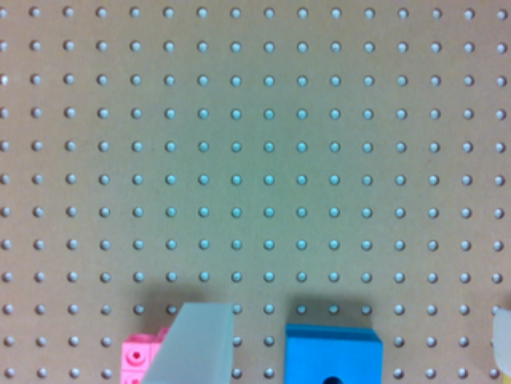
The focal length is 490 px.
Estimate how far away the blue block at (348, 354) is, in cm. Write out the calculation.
True span ≈ 6.7 cm
Opposite edges: (286, 354), (382, 354)
Span in the image = 382 - 286 = 96 px
Depth = focal length * true span / span in the image = 490 * 6.7 / 96 = 34.2 cm
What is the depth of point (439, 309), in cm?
37.5
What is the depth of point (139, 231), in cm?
37.1
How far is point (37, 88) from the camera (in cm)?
36.9
